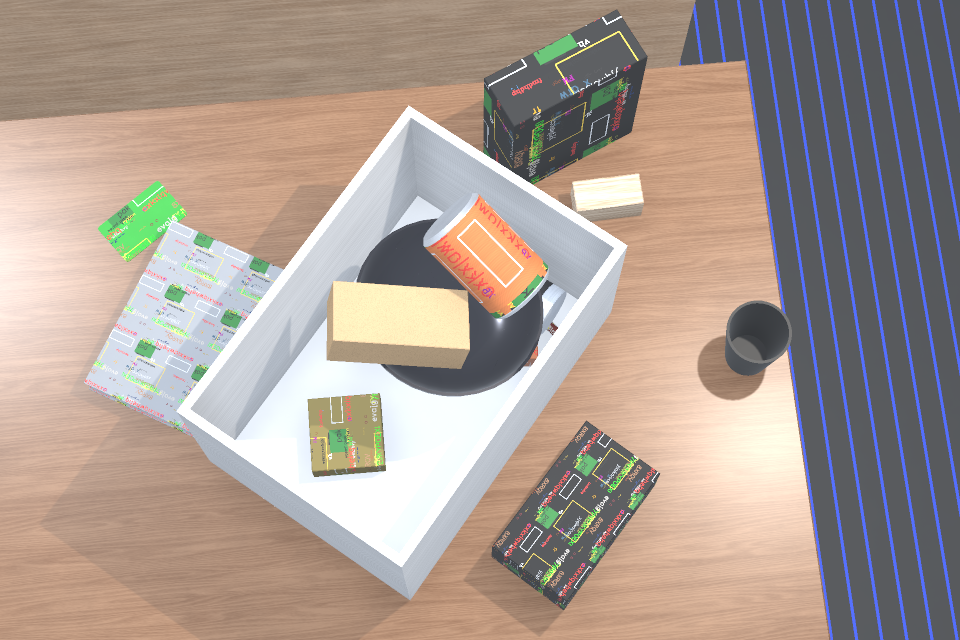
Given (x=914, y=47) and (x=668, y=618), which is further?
(x=914, y=47)

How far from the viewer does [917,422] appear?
280.6cm

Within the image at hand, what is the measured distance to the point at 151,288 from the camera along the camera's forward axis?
189.8cm

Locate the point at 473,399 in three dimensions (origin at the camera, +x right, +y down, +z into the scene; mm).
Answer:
(-7, 85, 1887)

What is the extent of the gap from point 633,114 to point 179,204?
1.679 feet

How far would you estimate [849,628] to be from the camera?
106.74 inches

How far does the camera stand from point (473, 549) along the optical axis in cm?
184.3

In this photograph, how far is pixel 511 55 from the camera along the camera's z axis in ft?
8.189

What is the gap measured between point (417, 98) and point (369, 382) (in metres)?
0.337

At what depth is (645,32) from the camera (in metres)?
2.463

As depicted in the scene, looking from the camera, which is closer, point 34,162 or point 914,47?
point 34,162

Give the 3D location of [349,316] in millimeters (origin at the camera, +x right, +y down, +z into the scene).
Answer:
(-126, -3, 1699)

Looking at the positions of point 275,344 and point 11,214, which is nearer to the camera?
point 275,344

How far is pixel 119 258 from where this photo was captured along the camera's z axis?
6.350 ft

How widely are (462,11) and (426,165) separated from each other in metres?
0.566

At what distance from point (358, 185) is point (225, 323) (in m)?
0.260

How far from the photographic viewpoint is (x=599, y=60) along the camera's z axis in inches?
70.45
